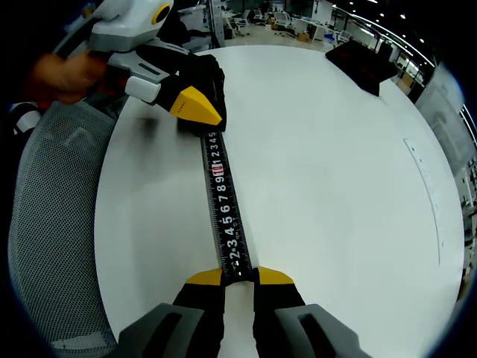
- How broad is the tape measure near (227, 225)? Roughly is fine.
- 2 cm, roughly.
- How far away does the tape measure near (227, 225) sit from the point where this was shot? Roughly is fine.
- 12 cm from the camera.
